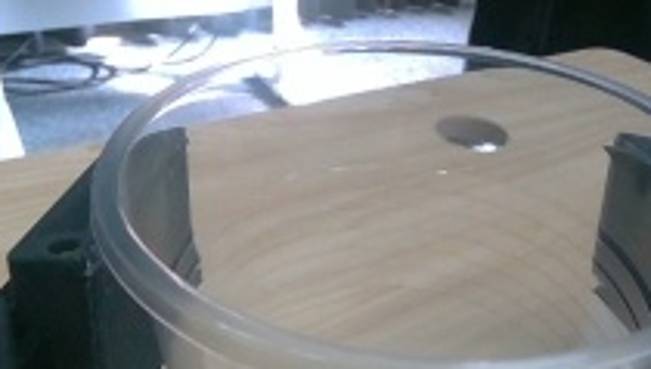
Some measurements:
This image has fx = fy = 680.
Q: Distance of point x=441, y=128 from the lens in centimeters? Answer in a sentence.
A: The camera's distance to point x=441, y=128 comes out to 12.9 cm.
Q: please estimate depth for point x=131, y=339
[centimeters] Answer in a sentence.
A: The estimated depth of point x=131, y=339 from the camera is 7.7 cm.
Q: what depth is point x=618, y=141 at
[centimeters] Answer in a sentence.
A: The camera's distance to point x=618, y=141 comes out to 10.6 cm.
